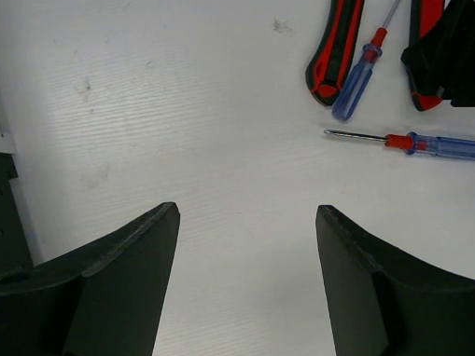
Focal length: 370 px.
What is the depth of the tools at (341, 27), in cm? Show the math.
Real size ≈ 3.2 cm
Edge pixels: (327, 23), (358, 33)
Apparent size = √((358 - 327)² + (33 - 23)²) = 33 px
Depth = focal length × real size / apparent size = 370 × 3.2 / 33 = 35.9 cm
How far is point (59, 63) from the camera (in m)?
0.329
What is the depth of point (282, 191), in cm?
35.8
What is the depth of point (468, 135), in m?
0.392
